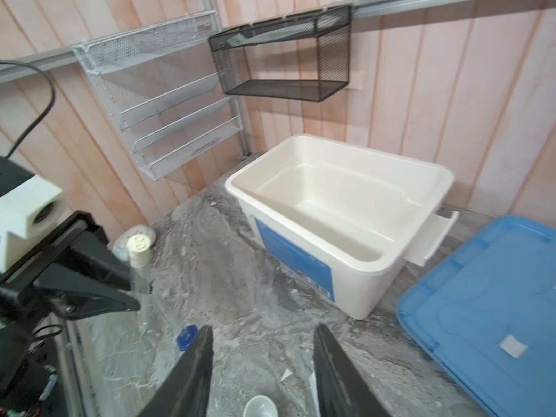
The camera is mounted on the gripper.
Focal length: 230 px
**Now determine: the point at <138, 341> or the point at <353, 73>, which is farther from the camera?**
The point at <353, 73>.

**Quick check: how far is the point at <285, 283> from the point at <533, 197>?**
47.3 cm.

**How far does the camera sit from the point at <373, 152>?**
44.0 cm.

**19 cm: is the point at <525, 218> farther than that from the camera?**
Yes.

**I need to know: is the point at <533, 197> over 19 cm from the camera?**
Yes.

**camera to the point at <285, 283> distance pls**
47.4 cm.

